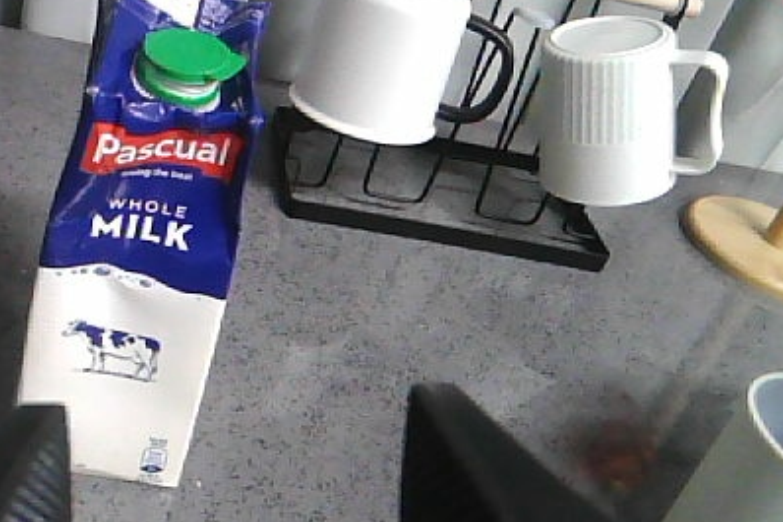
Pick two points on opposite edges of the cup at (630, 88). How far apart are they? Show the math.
Physical size: about 11.5 cm
Edges: (630, 16), (630, 203)
Size in pixels = 203 - 16 = 187 px
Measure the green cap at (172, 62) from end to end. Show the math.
Physical size: about 2.9 cm
Edges: (142, 52), (224, 79)
Size in pixels = sqrt((224 - 142)^2 + (79 - 52)^2) = 86 px
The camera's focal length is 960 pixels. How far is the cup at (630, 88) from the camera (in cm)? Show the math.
Distance = focal length * physical size / size in pixels = 960 * 11.5 / 187 = 59.0 cm
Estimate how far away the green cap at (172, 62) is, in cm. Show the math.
Distance = focal length * physical size / size in pixels = 960 * 2.9 / 86 = 32.4 cm
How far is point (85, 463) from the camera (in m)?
0.406
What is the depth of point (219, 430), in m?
0.455
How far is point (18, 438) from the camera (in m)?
0.105
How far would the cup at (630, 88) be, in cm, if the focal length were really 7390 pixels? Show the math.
Distance = focal length * physical size / size in pixels = 7390 * 11.5 / 187 = 454.5 cm
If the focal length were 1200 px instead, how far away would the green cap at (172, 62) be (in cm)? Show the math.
Distance = focal length * physical size / size in pixels = 1200 * 2.9 / 86 = 40.5 cm
